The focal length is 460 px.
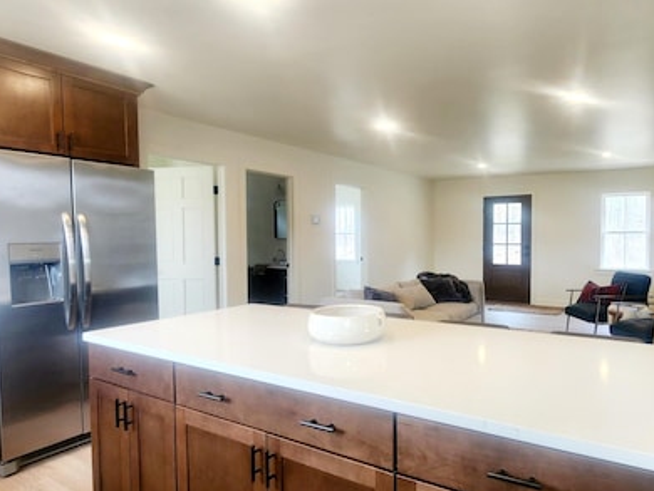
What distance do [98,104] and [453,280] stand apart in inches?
165

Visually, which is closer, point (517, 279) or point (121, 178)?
point (121, 178)

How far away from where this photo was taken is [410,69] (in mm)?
3069

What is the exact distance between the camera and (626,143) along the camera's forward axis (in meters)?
4.97

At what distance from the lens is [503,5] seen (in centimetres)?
217

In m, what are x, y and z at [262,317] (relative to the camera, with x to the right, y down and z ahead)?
(-0.30, 0.36, 2.29)

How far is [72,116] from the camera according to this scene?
315 centimetres

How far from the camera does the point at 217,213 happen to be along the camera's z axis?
4.73m

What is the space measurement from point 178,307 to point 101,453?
9.25 ft

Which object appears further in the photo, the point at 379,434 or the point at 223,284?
the point at 223,284

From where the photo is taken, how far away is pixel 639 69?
2839mm

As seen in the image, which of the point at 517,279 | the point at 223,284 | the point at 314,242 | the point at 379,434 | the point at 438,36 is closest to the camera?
the point at 379,434

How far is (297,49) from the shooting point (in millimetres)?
2833

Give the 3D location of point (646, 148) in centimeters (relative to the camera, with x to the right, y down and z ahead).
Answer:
(397, -120, 521)

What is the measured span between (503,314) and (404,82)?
4867mm

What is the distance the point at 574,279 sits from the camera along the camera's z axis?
7302 mm

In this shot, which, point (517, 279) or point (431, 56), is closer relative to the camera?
point (431, 56)

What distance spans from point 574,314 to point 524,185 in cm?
337

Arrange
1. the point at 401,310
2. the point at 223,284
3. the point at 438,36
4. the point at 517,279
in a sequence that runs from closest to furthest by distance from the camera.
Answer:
1. the point at 438,36
2. the point at 401,310
3. the point at 223,284
4. the point at 517,279

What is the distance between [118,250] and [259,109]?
1.72m

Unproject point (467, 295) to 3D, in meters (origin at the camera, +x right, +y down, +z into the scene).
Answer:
(1.83, 0.65, 5.63)

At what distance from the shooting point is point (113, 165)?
10.7 feet

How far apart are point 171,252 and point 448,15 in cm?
358
